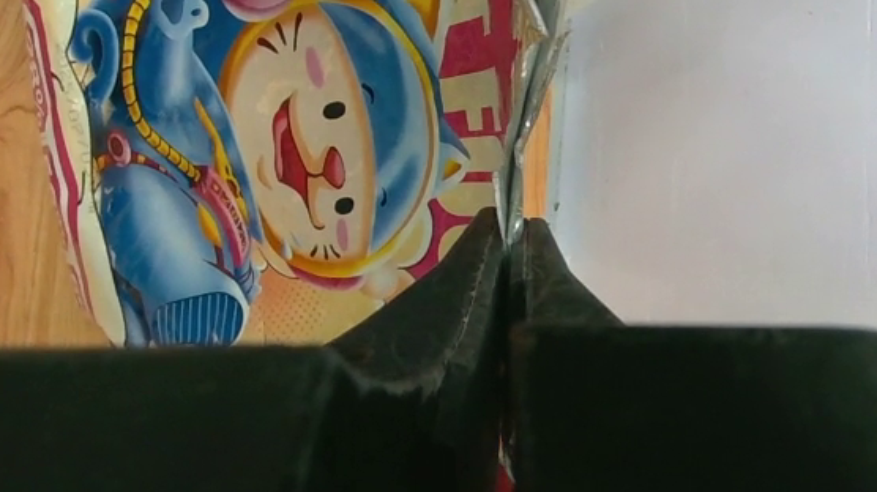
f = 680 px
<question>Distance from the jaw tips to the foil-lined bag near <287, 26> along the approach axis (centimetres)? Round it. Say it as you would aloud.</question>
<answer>seven centimetres</answer>
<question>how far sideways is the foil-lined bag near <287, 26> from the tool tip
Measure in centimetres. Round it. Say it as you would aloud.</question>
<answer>seven centimetres to the left</answer>
